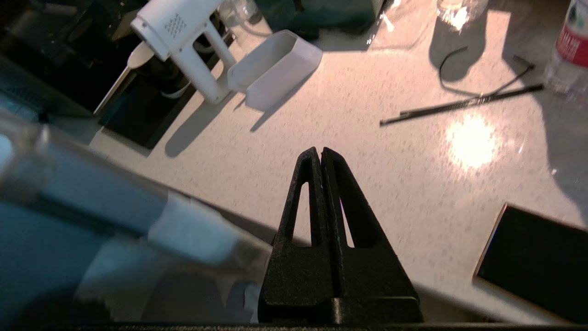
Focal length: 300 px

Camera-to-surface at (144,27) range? 0.481 m
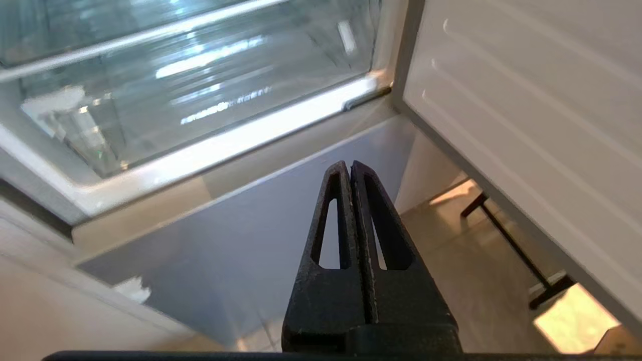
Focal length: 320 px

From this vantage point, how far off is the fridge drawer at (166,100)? 0.436 m
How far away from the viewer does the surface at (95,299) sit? 0.661 m
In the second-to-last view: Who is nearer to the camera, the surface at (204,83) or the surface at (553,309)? the surface at (553,309)
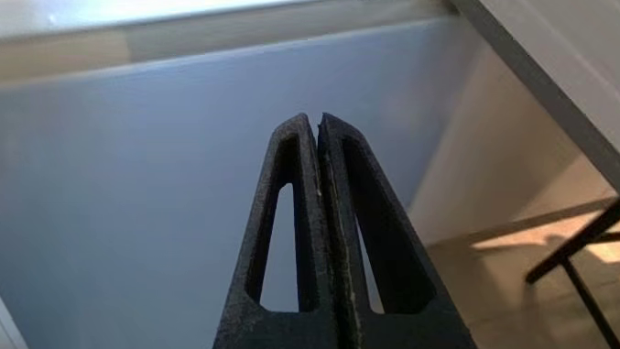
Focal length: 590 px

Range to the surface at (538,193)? 1.353 m
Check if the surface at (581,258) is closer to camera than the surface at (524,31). no
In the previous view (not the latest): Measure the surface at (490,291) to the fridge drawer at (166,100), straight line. 1.269 m
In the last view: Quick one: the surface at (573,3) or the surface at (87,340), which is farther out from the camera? the surface at (87,340)
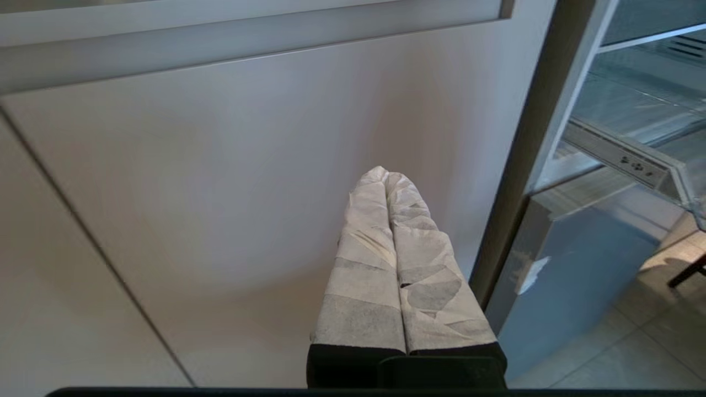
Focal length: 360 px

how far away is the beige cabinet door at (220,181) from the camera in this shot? 0.353 m
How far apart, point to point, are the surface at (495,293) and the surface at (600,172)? 0.307 m
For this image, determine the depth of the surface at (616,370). 1.182 m
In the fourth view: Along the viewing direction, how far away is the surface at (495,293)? 0.759 m
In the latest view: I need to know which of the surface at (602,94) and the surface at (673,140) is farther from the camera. the surface at (673,140)
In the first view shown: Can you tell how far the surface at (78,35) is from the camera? 0.760 m
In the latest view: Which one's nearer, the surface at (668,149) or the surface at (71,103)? the surface at (71,103)
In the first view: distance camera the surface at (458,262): 0.306 m
